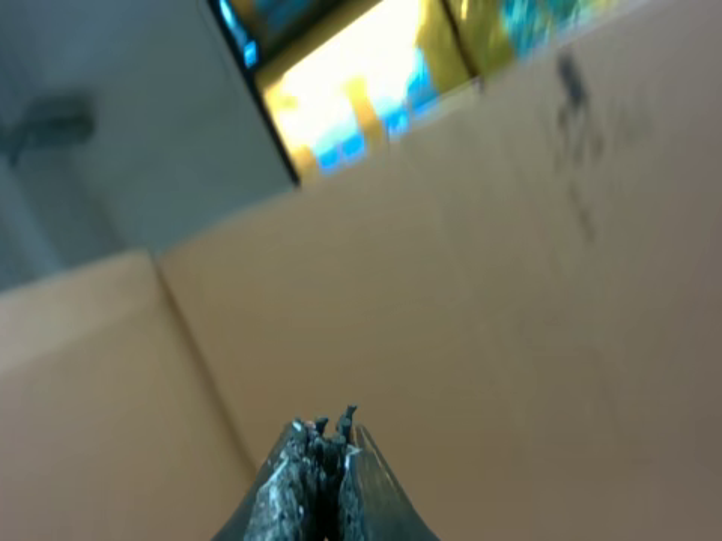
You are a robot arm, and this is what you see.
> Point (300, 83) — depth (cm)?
Its depth is about 303.0 cm.
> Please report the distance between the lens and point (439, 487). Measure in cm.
About 89.9 cm.
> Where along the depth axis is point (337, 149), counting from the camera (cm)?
About 306.7 cm.
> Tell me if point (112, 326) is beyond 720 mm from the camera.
Yep
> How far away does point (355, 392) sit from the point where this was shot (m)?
Roughly 0.927 m from the viewpoint.
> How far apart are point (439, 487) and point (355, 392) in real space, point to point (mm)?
Just about 228 mm.
